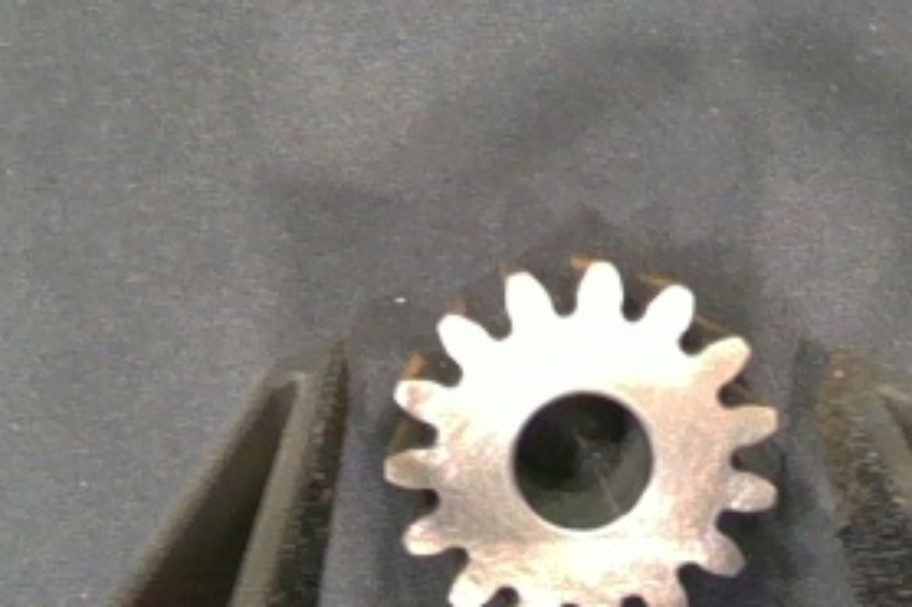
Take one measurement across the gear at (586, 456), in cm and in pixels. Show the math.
True size ≈ 3.6 cm
Endpoints: (392, 456), (729, 456)
Size in pixels = 729 - 392 = 337 px
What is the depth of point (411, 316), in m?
0.135
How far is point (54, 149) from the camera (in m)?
0.130
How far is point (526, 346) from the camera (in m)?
0.112
